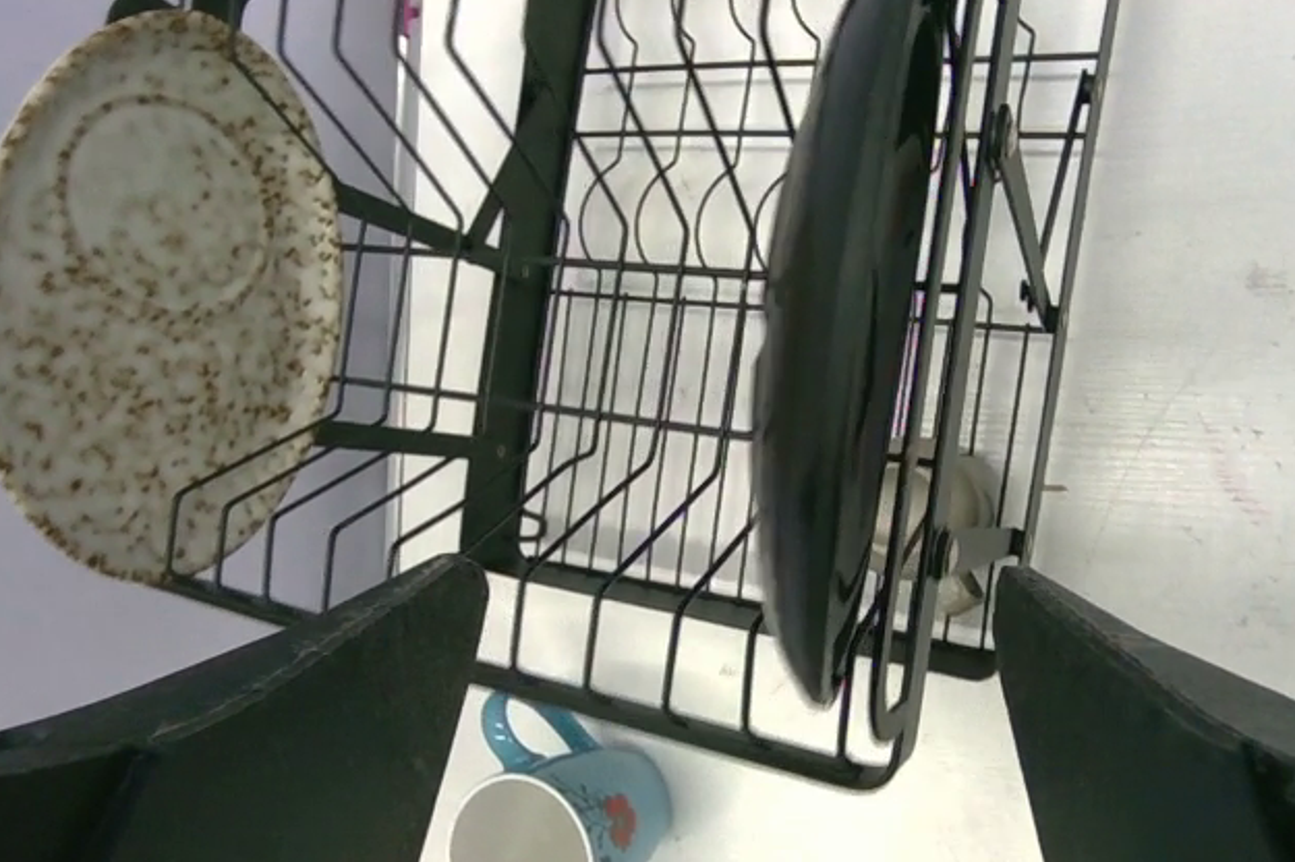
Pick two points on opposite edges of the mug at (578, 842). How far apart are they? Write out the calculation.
Actual size ≈ 9.1 cm
Opposite edges: (461, 809), (646, 861)
Size in pixels = √((646 - 461)² + (861 - 809)²) = 192 px
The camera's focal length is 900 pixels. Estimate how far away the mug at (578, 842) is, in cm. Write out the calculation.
Depth = focal length · actual size / size in pixels = 900 · 9.1 / 192 = 42.7 cm
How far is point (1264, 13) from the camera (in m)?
0.400
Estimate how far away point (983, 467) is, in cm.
43.0
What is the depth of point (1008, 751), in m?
0.430
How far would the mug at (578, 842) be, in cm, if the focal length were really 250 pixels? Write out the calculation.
Depth = focal length · actual size / size in pixels = 250 · 9.1 / 192 = 11.8 cm
